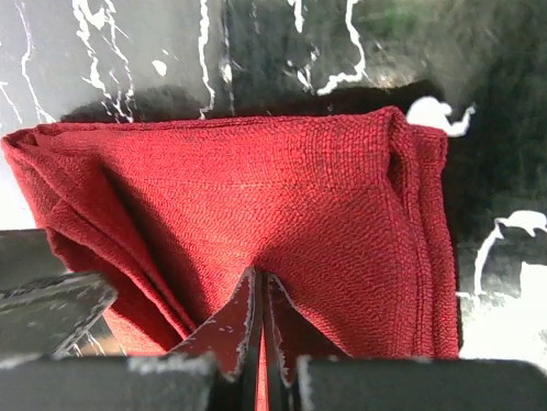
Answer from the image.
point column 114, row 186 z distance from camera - 0.164 metres
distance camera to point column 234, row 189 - 0.128 metres
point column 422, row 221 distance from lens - 0.103 metres
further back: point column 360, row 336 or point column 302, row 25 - Point column 360, row 336
